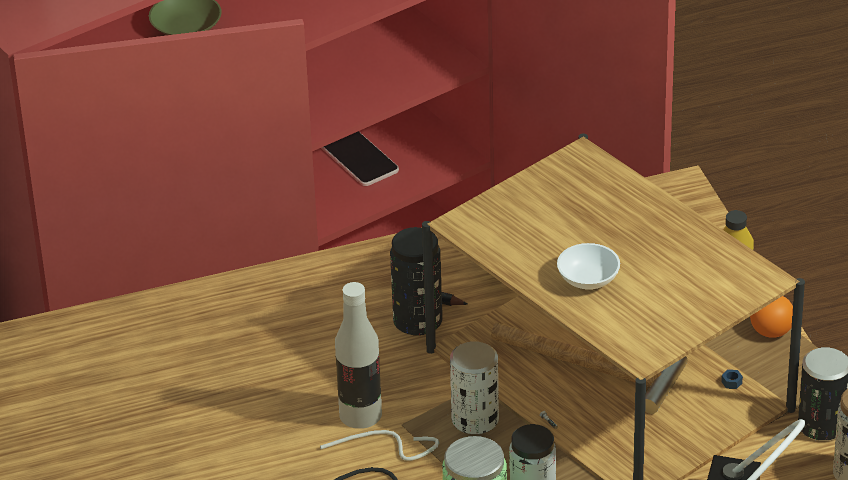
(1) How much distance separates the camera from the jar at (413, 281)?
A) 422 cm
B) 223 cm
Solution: A) 422 cm
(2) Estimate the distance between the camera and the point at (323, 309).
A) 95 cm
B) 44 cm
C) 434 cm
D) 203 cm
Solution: C) 434 cm
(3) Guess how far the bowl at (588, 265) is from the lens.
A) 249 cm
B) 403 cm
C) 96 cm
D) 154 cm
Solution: B) 403 cm
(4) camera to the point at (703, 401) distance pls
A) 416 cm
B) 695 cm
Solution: A) 416 cm
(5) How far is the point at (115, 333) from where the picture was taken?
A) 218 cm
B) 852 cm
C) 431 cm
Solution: C) 431 cm
